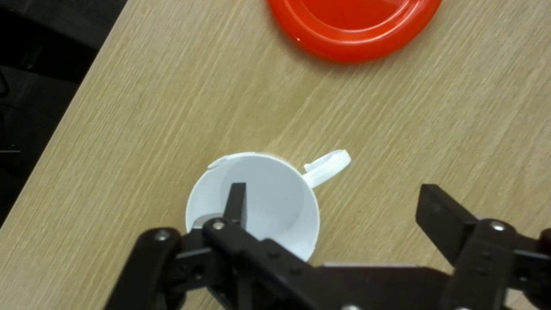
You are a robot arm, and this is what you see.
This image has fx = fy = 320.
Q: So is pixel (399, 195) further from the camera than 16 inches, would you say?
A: no
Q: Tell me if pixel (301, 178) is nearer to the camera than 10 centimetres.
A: no
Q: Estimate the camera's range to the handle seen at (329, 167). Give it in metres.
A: approximately 0.174 metres
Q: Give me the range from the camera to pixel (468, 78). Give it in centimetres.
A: approximately 23.7 centimetres
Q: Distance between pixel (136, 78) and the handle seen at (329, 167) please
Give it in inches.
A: approximately 6.8 inches
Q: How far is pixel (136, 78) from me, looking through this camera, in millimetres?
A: approximately 250 millimetres
